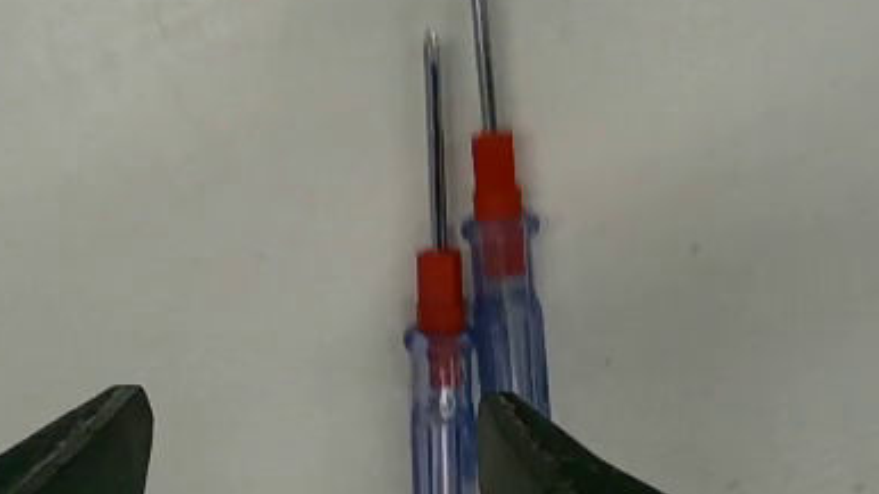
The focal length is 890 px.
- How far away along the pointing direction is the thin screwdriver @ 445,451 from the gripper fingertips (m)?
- Still 0.045 meters.
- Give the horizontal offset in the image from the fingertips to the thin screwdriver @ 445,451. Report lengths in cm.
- 3.4 centimeters to the right, more or less.
